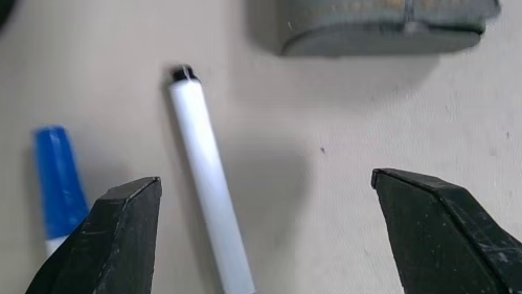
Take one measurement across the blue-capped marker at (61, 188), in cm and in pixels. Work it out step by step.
True size ≈ 1.1 cm
Endpoints: (40, 192), (81, 186)
Size in the image = √((81 − 40)² + (192 − 186)²) = 41 px
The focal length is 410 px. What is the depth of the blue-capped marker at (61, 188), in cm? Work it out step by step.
Distance from the camera = focal length × true size / size in the image = 410 × 1.1 / 41 = 11.0 cm
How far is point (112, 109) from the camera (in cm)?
13.1
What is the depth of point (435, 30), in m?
0.117
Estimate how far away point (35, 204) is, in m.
0.127
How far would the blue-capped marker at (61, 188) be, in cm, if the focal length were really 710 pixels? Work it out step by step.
Distance from the camera = focal length × true size / size in the image = 710 × 1.1 / 41 = 19.0 cm
